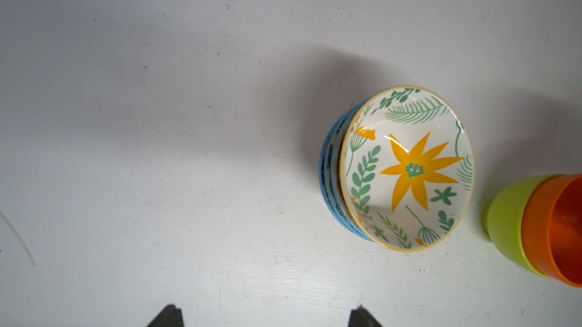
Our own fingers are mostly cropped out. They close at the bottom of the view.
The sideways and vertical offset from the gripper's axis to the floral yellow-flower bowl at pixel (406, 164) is 135 mm right and 4 mm up.
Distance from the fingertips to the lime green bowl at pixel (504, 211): 325 mm.
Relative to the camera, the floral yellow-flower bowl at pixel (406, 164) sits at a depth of 227 mm.
